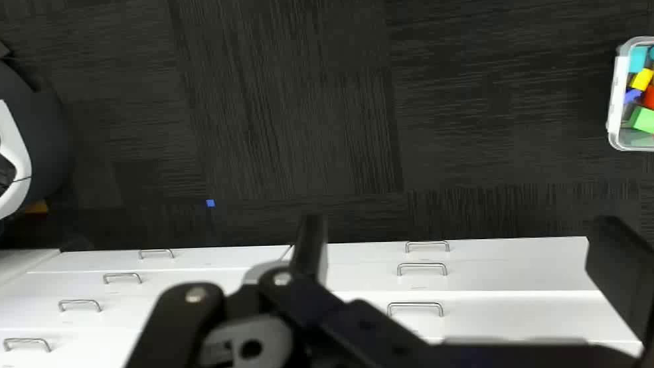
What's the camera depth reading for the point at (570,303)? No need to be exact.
approx. 0.9 meters
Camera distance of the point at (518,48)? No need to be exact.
approx. 1.2 meters
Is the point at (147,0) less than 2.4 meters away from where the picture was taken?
yes
